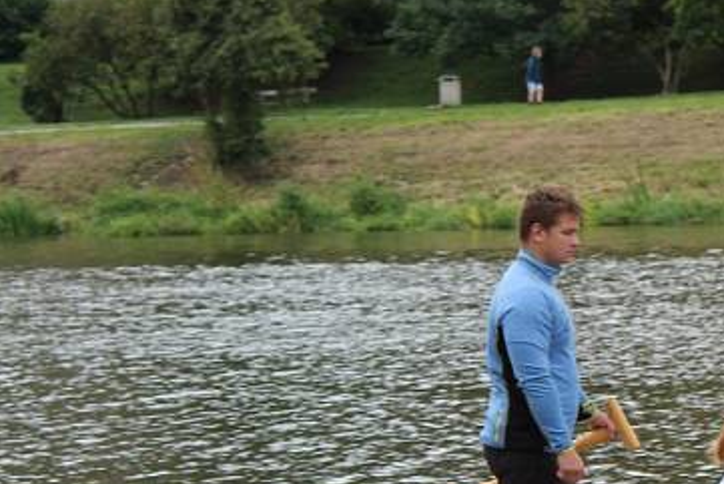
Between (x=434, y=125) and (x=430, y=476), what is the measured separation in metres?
31.1

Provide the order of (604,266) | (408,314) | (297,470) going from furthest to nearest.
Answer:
1. (604,266)
2. (408,314)
3. (297,470)

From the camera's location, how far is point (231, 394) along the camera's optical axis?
2277 centimetres

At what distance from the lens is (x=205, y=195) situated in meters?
46.8

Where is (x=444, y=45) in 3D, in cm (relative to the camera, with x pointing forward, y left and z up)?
(5746, -208, 496)

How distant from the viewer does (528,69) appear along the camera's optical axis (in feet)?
179

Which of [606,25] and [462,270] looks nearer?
[462,270]

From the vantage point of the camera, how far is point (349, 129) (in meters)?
49.1

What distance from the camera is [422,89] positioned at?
5980 cm

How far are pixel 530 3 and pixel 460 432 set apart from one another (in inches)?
1507

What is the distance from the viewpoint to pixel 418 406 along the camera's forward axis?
21341 millimetres

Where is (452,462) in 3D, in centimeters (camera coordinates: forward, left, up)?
(1812, -72, -177)

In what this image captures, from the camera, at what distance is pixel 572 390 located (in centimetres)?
1152

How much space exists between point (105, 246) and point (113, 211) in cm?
302

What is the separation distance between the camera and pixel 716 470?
17.4 meters

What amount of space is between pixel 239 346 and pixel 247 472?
867 centimetres

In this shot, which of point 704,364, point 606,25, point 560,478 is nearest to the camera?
point 560,478

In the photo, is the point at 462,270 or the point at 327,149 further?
the point at 327,149

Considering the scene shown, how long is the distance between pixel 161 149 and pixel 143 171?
1.05m

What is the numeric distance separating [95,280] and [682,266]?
9.39 m

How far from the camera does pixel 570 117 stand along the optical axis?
154 ft

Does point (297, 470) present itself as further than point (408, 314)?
No

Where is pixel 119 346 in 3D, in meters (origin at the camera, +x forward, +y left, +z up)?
(27.16, 2.91, -1.25)
